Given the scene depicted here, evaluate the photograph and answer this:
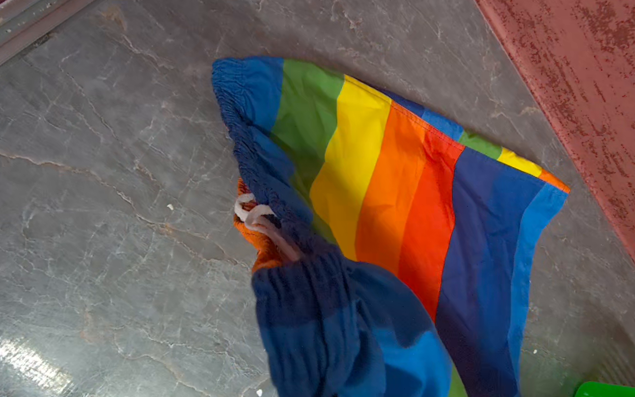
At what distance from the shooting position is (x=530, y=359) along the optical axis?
0.485m

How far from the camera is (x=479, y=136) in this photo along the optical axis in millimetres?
464

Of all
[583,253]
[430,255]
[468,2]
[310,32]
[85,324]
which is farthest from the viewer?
[583,253]

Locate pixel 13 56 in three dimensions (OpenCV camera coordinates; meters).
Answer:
(-0.244, -0.106, 0.267)

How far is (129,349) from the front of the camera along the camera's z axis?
0.277 meters

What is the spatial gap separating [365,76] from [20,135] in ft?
1.114

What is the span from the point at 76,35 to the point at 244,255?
230 mm

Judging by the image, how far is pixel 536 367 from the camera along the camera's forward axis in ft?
1.602

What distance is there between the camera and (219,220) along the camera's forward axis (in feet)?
1.046

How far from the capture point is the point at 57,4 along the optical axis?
284mm

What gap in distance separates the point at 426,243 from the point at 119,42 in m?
0.380

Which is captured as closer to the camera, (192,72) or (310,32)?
(192,72)

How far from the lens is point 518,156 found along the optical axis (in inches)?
18.91

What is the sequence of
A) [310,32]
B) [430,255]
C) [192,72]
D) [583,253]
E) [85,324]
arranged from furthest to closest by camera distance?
[583,253]
[430,255]
[310,32]
[192,72]
[85,324]

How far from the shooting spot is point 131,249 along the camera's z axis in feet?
0.937

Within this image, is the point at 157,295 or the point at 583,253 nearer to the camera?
the point at 157,295

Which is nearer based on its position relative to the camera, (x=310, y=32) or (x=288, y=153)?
(x=288, y=153)

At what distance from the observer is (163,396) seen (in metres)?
0.284

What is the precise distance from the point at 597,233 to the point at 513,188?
0.822 ft

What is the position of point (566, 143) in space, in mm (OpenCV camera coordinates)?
(417, -86, 567)

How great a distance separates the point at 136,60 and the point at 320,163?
19.3cm

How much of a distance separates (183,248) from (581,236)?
624 mm

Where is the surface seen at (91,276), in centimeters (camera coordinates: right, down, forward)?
(-18.9, 6.1, 27.2)
